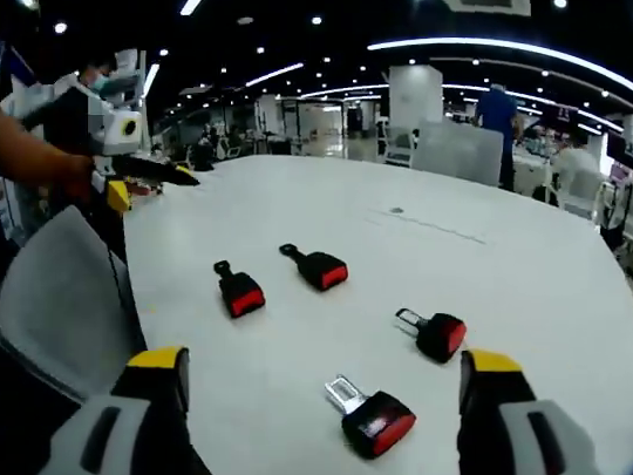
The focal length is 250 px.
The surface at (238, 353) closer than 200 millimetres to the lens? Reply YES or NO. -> NO
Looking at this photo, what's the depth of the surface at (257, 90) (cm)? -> It's 591.4 centimetres away.
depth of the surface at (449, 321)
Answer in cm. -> Roughly 24.3 centimetres.
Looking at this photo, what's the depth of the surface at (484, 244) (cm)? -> Close to 48.8 centimetres.
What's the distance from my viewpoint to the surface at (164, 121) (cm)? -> Around 519.6 centimetres.
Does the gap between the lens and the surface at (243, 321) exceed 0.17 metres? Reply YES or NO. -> YES
